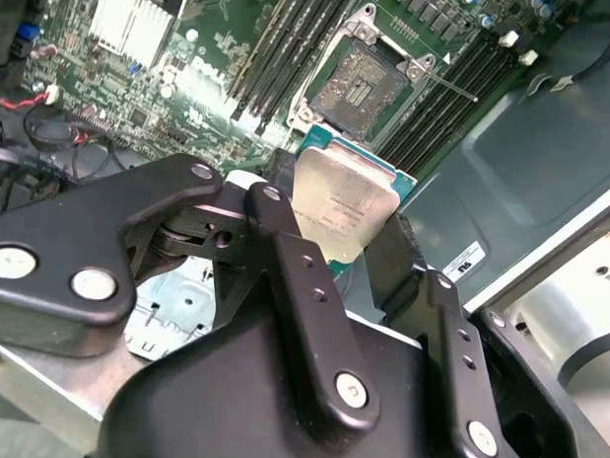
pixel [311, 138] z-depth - 5.4in.
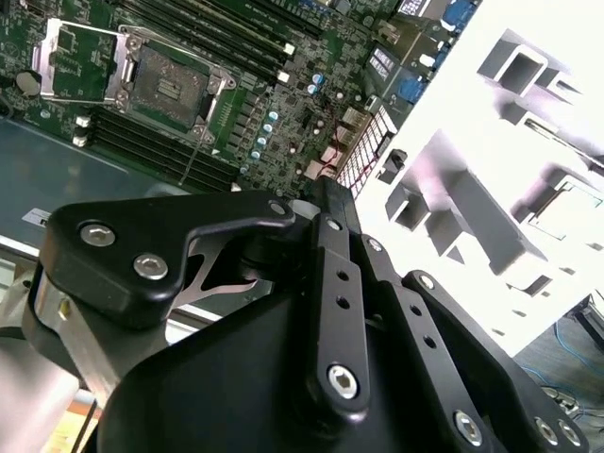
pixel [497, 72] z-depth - 11.4in.
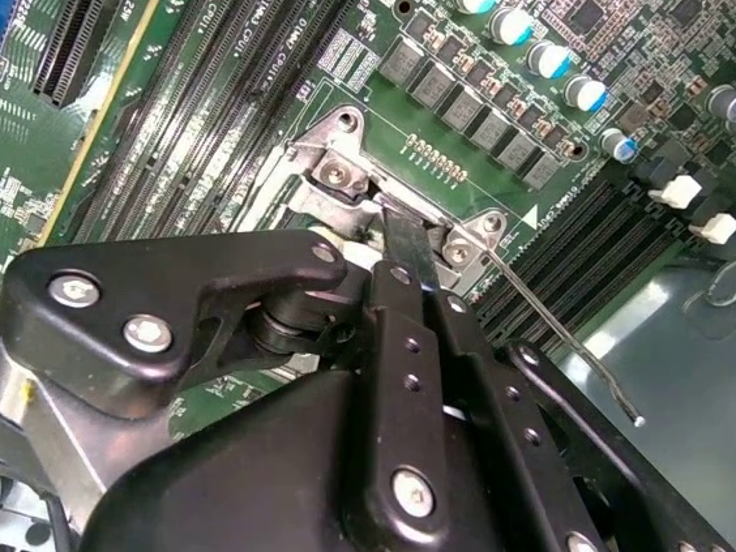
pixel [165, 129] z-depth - 5.5in.
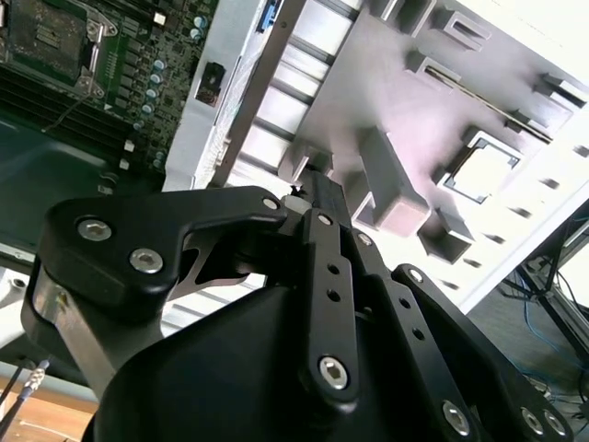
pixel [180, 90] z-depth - 12.5in.
